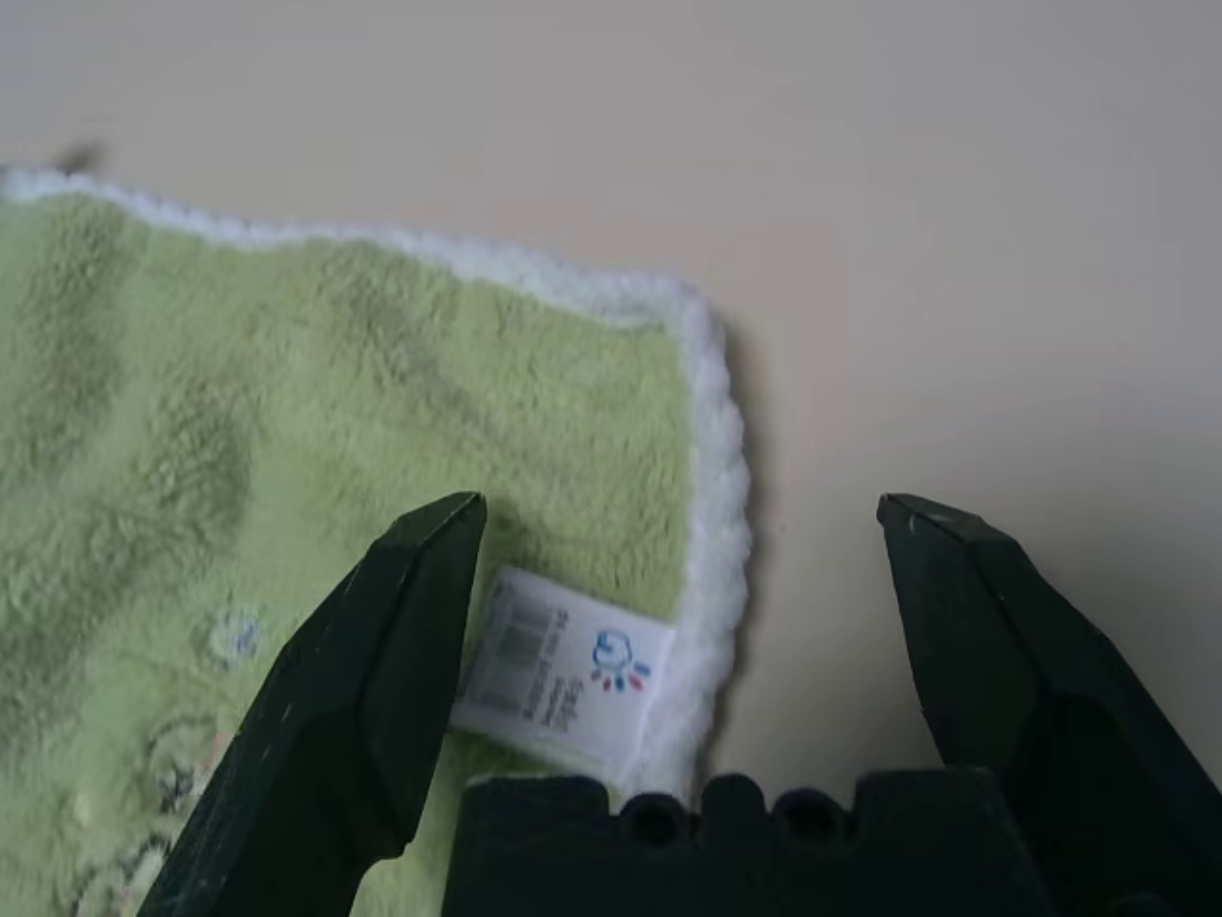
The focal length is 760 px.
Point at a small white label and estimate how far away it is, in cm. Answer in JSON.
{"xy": [564, 669], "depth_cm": 13.1}
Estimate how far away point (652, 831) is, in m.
0.07
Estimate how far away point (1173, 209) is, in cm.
15.1
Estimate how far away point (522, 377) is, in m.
0.15
